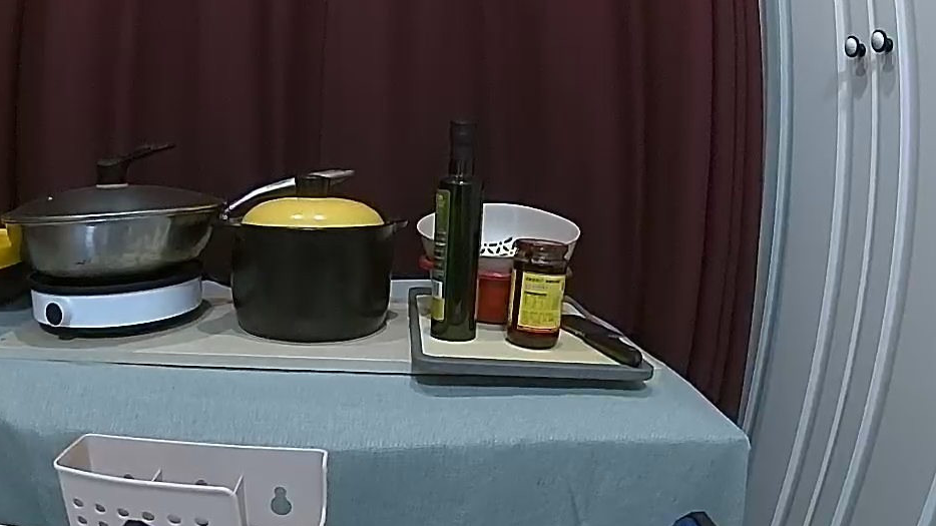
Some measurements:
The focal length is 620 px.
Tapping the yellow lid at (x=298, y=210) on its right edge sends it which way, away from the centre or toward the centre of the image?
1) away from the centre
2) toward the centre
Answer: 1)
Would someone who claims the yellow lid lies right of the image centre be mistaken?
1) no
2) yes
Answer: 2)
